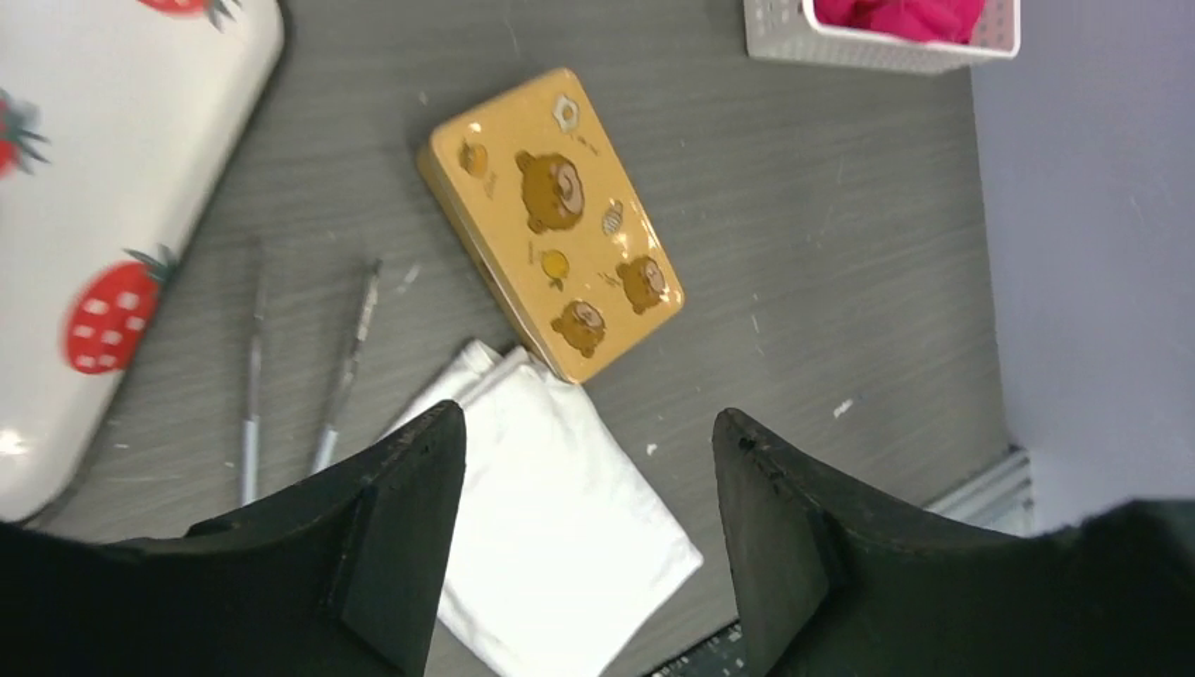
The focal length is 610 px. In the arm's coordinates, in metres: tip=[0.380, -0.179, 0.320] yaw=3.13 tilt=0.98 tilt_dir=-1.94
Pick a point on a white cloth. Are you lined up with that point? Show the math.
White cloth: pixel (574, 556)
Going straight down, the gripper lands at: (389, 374)
Gap right in the image: about 0.134 m
Gap up in the image: about -0.140 m
Image right, in the arm's axes = (cos(yaw), sin(yaw)) = (cos(3.13), sin(3.13)) = (-1.000, 0.012)
Image up, in the arm's axes = (-sin(yaw), cos(yaw)) = (-0.012, -1.000)
Move = gap right * image right + gap up * image up = 0.134 * (-1.000, 0.012) + (-0.140) * (-0.012, -1.000) = (-0.132, 0.142) m
Goal = tip + move = (0.380, -0.179) + (-0.132, 0.142) = (0.248, -0.037) m
Distance to move = sqrt((-0.132)^2 + 0.142^2) = 0.194 m
Lined up (within 0.02 m)? 0.194 >= 0.02, so no
